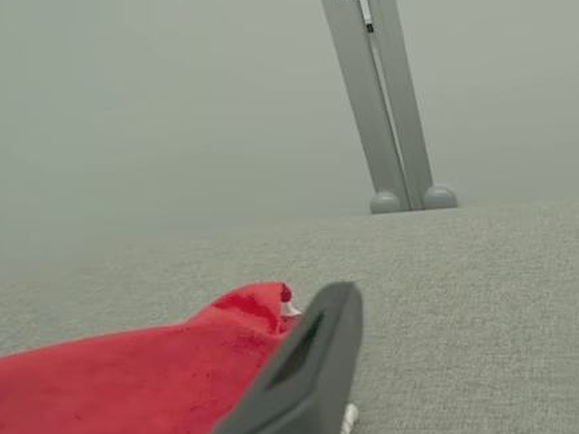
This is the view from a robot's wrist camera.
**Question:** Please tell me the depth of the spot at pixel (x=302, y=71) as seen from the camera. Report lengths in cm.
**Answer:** The camera is 76.0 centimetres from the spot at pixel (x=302, y=71).

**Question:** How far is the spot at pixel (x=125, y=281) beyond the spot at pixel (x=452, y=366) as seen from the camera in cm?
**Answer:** I'd say 17.9 centimetres.

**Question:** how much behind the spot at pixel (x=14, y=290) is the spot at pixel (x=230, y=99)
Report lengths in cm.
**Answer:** Around 31.3 centimetres deeper.

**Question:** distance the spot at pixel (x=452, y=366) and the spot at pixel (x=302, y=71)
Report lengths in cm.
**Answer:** approx 53.7 centimetres

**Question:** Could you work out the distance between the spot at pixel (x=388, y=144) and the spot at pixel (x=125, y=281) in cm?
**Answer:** Roughly 39.8 centimetres in a straight line.

